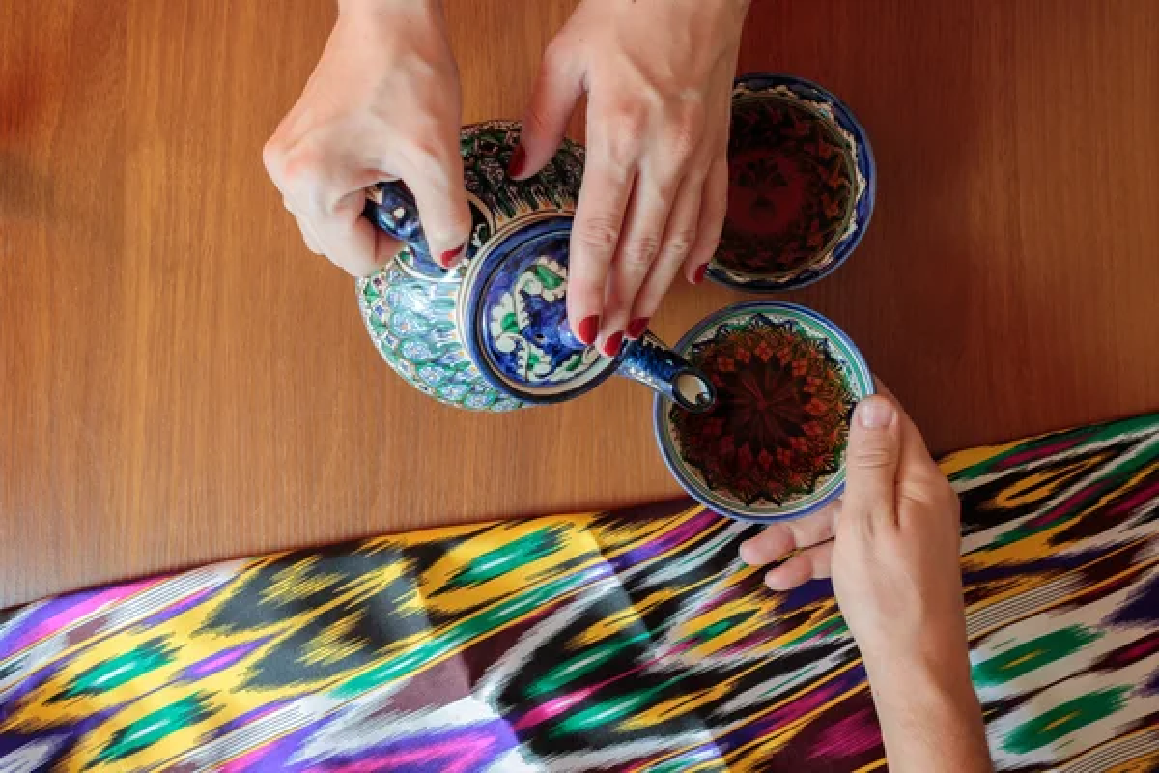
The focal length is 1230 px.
(1) Checking: how far is the teapot spout near [667, 373] from the patterned ceramic bowl near [791, 186]?
Solution: Straight line: 16.3 centimetres.
(2) Checking: how far is the teapot lid from my camera right now?
Solution: Roughly 51.7 centimetres from the viewpoint.
(3) Could you work out the distance between the teapot near [501, 294] and the teapot lid near [530, 314]?
Solution: Looks like 1.5 centimetres.
(4) Determine whether the patterned ceramic bowl near [791, 186] is located at a distance greater than 160 centimetres from the camera. Reply YES or NO.
Solution: NO
(5) Is it the case that the spot at pixel [269, 629] is closer to the camera than the teapot spout? Reply YES or NO.
Solution: NO
(6) Does the spot at pixel [972, 424] lie beyond 40 centimetres of the camera? Reply YES or NO.
Solution: YES
(7) Estimate the distance between the camera and the teapot near [501, 294].
Solution: Somewhere near 51.2 centimetres.
(8) Range to the spot at pixel [443, 281]?
Solution: Around 51.2 centimetres.
